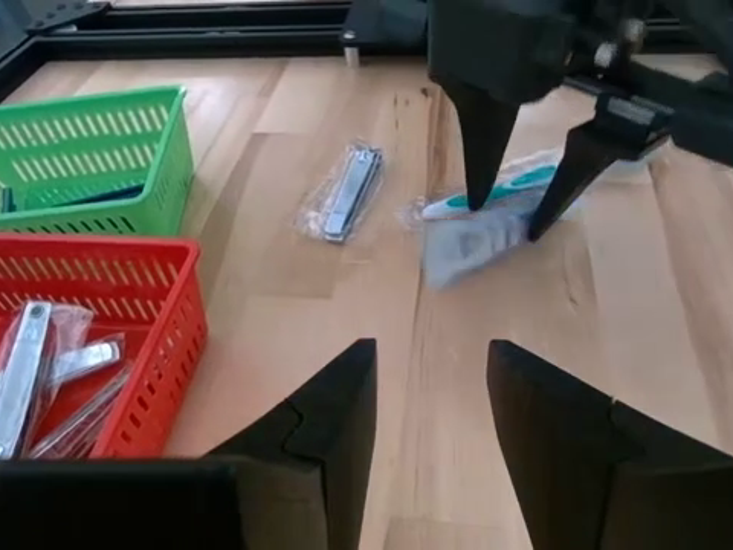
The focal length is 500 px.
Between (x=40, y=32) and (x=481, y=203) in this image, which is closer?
(x=481, y=203)

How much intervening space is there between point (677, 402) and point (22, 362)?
29.6cm

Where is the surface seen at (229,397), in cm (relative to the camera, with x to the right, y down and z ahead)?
(-6.4, 5.8, 23.6)

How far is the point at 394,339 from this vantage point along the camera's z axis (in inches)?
9.69

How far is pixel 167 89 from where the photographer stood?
31.5cm

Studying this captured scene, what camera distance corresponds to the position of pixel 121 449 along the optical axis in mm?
183

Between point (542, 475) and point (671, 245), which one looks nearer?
point (542, 475)

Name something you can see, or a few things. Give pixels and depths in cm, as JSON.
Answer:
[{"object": "wrapped nail clipper", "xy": [345, 190], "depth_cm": 30.7}, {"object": "green basket", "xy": [51, 153], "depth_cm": 34.2}, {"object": "red basket", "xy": [127, 292], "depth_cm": 25.0}, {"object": "bagged toothpaste tube", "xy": [471, 243], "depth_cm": 26.6}]

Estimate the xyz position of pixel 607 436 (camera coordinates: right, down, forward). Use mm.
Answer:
(31, 21, 62)

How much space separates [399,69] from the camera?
416mm

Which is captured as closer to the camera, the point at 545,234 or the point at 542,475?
the point at 542,475

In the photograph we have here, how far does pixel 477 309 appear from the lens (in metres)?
0.252

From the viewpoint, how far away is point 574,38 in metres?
0.152

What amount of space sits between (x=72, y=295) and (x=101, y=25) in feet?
1.241

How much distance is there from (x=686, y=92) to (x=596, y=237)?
106 millimetres

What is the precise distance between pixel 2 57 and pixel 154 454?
44.6 centimetres

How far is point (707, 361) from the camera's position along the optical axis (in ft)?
0.717

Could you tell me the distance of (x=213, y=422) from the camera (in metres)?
0.229
